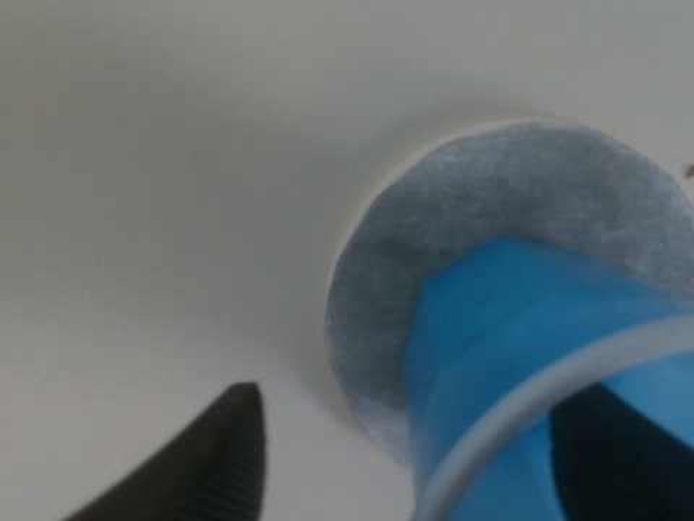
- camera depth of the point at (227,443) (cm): 9.7
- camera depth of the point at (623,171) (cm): 15.0
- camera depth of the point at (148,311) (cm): 15.3
